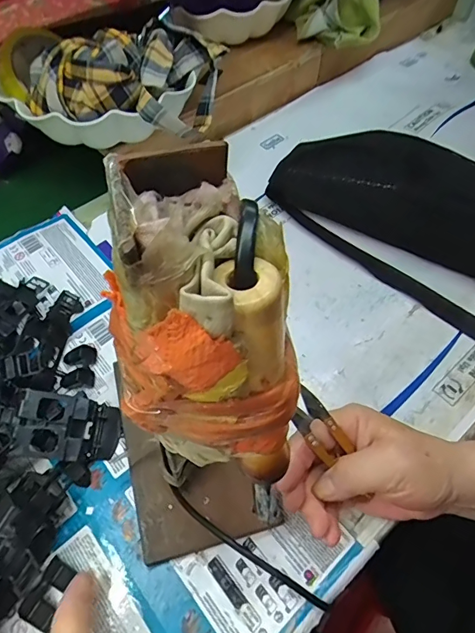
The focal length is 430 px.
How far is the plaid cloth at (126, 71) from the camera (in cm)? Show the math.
Endpoints: (29, 60), (216, 86)
True size: about 19.5 cm
Size in the image = sqrt((216 - 29)^2 + (86 - 60)^2) = 189 px
Distance from the camera = focal length * true size / size in the image = 430 * 19.5 / 189 = 44.4 cm
